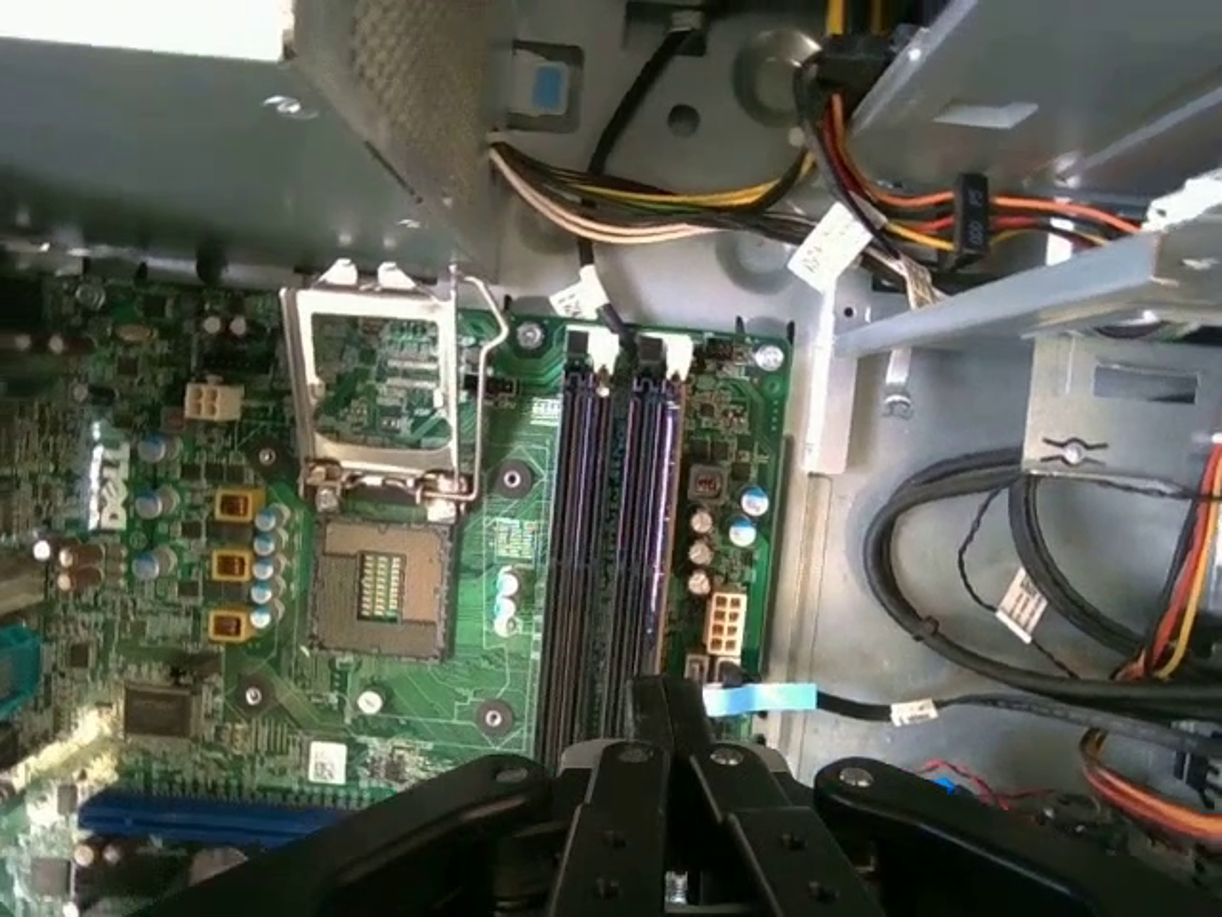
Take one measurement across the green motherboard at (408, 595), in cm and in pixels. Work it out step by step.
Actual size ≈ 22.3 cm
Opposite edges: (44, 595), (768, 595)
Size in pixels = 768 − 44 = 724 px
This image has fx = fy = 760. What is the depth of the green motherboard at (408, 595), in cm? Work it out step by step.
Depth = focal length × actual size / size in pixels = 760 × 22.3 / 724 = 23.4 cm
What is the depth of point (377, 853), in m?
0.087
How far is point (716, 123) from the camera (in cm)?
23.1
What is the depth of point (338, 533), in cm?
22.7
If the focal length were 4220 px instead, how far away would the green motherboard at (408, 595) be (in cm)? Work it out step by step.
Depth = focal length × actual size / size in pixels = 4220 × 22.3 / 724 = 130.0 cm
